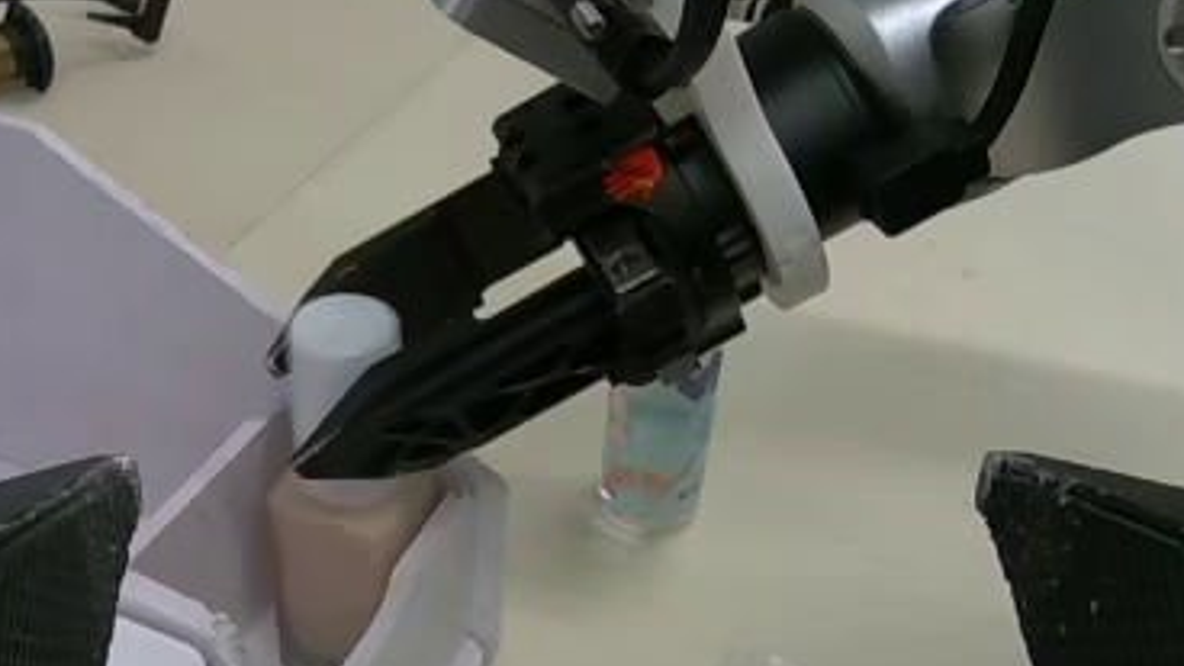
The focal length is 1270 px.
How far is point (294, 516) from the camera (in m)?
0.297
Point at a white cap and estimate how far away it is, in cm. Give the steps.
Location: (342, 336)
Endpoints: (290, 326), (350, 385)
Span in the image = sqrt((350 - 290)^2 + (385 - 326)^2) = 84 px
True span: about 1.8 cm
Depth = focal length * true span / span in the image = 1270 * 1.8 / 84 = 27.2 cm
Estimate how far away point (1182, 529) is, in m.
0.077
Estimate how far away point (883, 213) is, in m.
0.261
